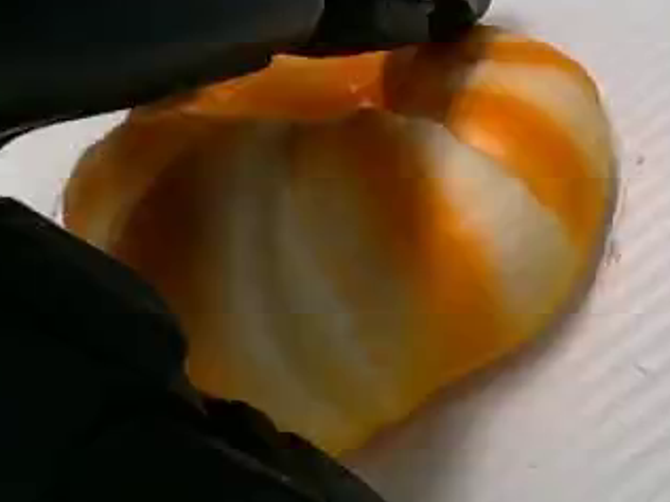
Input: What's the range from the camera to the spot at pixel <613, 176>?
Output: I'd say 6.3 inches.
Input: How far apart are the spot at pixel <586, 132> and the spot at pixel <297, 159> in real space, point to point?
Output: The distance is about 2.2 inches.
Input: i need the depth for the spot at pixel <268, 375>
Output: Roughly 5.4 inches from the viewpoint.
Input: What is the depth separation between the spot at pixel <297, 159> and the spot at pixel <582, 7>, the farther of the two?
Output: Just about 2.1 inches.
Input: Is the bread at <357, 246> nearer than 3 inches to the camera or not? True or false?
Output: false
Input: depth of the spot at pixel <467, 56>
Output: About 6.3 inches.
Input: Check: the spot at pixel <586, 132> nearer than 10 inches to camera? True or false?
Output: true
